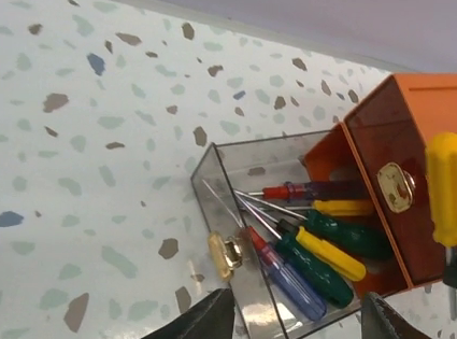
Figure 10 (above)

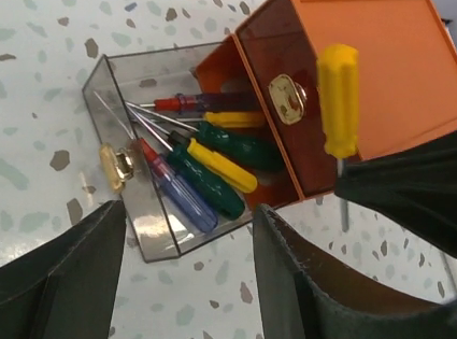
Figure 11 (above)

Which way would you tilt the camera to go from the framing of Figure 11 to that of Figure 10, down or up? Up
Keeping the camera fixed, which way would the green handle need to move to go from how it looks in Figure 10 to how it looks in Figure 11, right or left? Left
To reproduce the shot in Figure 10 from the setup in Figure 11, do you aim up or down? Up
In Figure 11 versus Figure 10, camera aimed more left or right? Right
